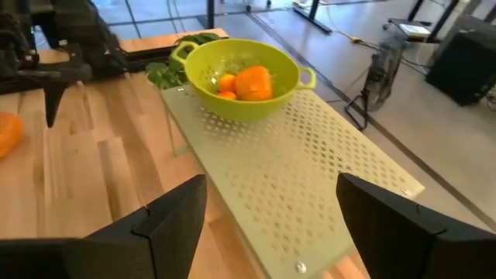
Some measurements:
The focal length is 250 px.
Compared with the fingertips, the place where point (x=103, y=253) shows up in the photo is lower.
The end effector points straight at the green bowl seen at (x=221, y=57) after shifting 6 cm left and 4 cm up.
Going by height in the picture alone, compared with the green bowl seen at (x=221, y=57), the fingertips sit lower.
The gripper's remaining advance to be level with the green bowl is 30 cm.
